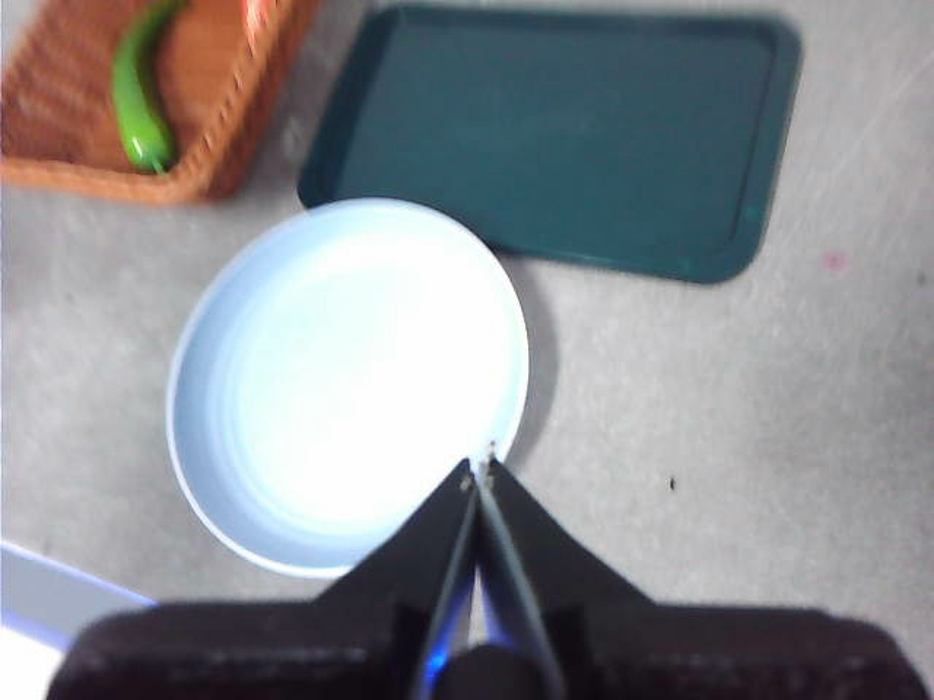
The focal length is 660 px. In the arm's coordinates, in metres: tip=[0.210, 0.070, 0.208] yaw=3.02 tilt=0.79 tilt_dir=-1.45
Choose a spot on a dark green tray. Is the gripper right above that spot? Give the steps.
Dark green tray: pixel (562, 131)
Spot straight below the gripper: (577, 573)
Offset right in the image ≈ 0.005 m (measured in the arm's xy plane; from this camera angle, the point appears left of the landing spot)
Offset up in the image ≈ 0.235 m
Image right, in the arm's axes = (cos(yaw), sin(yaw)) = (cos(3.02), sin(3.02)) = (-0.993, 0.121)
Image up, in the arm's axes = (-sin(yaw), cos(yaw)) = (-0.121, -0.993)
Move = offset right × image right + offset up × image up = 0.005 × (-0.993, 0.121) + 0.235 × (-0.121, -0.993) = (-0.033, -0.233) m
Goal = tip + move = (0.210, 0.070) + (-0.033, -0.233) = (0.177, -0.163) m
Length of the move = √((-0.033)² + (-0.233)²) = 0.235 m
Lined up (within 0.02 m)? 0.235 ≥ 0.02, so no
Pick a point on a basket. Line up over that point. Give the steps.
Basket: pixel (218, 153)
Spot straight below the gripper: (577, 573)
Offset right in the image ≈ -0.183 m
Offset up in the image ≈ 0.220 m
Image right, in the arm's axes = (cos(yaw), sin(yaw)) = (cos(3.02), sin(3.02)) = (-0.993, 0.121)
Image up, in the arm's axes = (-sin(yaw), cos(yaw)) = (-0.121, -0.993)
Move = offset right × image right + offset up × image up = -0.183 × (-0.993, 0.121) + 0.220 × (-0.121, -0.993) = (0.155, -0.241) m
Goal = tip + move = (0.210, 0.070) + (0.155, -0.241) = (0.365, -0.171) m
Length of the move = √(0.155² + (-0.241)²) = 0.287 m
Lined up already (within 0.02 m)? 0.287 ≥ 0.02, so no
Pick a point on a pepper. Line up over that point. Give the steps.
Pepper: pixel (137, 88)
Spot straight below the gripper: (577, 573)
Offset right in the image ≈ -0.265 m
Offset up in the image ≈ 0.299 m
Image right, in the arm's axes = (cos(yaw), sin(yaw)) = (cos(3.02), sin(3.02)) = (-0.993, 0.121)
Image up, in the arm's axes = (-sin(yaw), cos(yaw)) = (-0.121, -0.993)
Move = offset right × image right + offset up × image up = -0.265 × (-0.993, 0.121) + 0.299 × (-0.121, -0.993) = (0.227, -0.329) m
Goal = tip + move = (0.210, 0.070) + (0.227, -0.329) = (0.437, -0.259) m
Length of the move = √(0.227² + (-0.329)²) = 0.400 m
Lined up already (within 0.02 m)? 0.400 ≥ 0.02, so no
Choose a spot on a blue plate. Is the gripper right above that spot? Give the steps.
Blue plate: pixel (197, 363)
Spot straight below the gripper: (577, 573)
Offset right in the image ≈ -0.206 m
Offset up in the image ≈ 0.113 m
Image right, in the arm's axes = (cos(yaw), sin(yaw)) = (cos(3.02), sin(3.02)) = (-0.993, 0.121)
Image up, in the arm's axes = (-sin(yaw), cos(yaw)) = (-0.121, -0.993)
Move = offset right × image right + offset up × image up = -0.206 × (-0.993, 0.121) + 0.113 × (-0.121, -0.993) = (0.191, -0.137) m
Goal = tip + move = (0.210, 0.070) + (0.191, -0.137) = (0.401, -0.067) m
Length of the move = √(0.191² + (-0.137)²) = 0.235 m
Lined up (within 0.02 m)? 0.235 ≥ 0.02, so no
